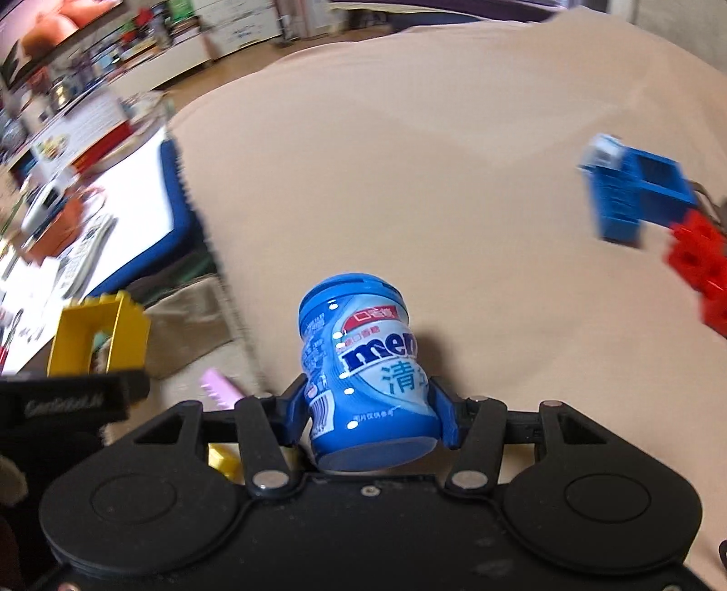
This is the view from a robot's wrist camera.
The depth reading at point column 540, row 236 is 21.1cm.
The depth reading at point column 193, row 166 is 37.5cm.
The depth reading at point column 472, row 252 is 21.5cm.
